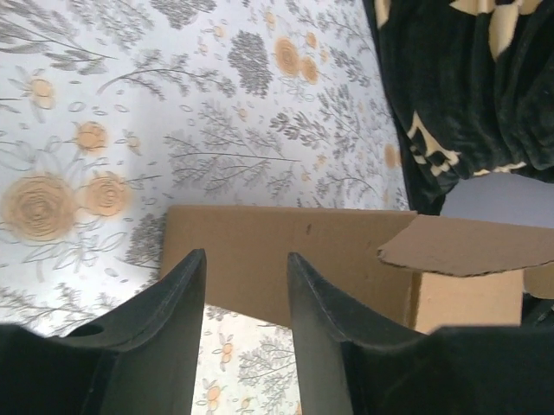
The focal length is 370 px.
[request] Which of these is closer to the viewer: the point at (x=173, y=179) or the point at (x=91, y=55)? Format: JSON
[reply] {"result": "point at (x=91, y=55)"}
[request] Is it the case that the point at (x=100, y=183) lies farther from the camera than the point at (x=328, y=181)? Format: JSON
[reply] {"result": false}
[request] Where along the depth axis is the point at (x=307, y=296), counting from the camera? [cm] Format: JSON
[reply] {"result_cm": 10.1}
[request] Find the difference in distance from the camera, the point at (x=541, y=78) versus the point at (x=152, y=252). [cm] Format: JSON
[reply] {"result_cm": 24.7}
